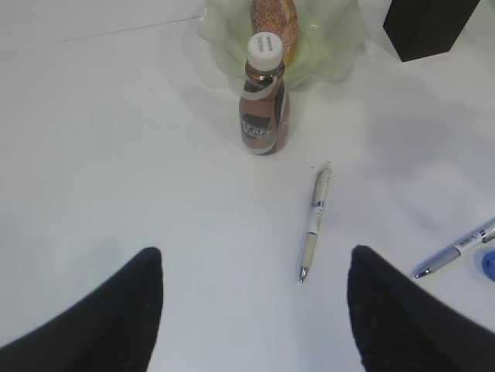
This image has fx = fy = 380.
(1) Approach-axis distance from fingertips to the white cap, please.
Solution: ~25.1 cm.
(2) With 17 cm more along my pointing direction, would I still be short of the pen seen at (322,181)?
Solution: Yes.
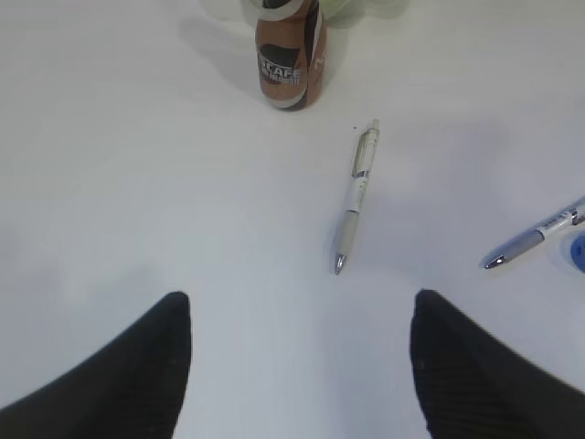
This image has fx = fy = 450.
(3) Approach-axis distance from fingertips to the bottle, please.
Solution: ~25.2 cm.
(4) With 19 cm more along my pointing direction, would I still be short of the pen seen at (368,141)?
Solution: Yes.
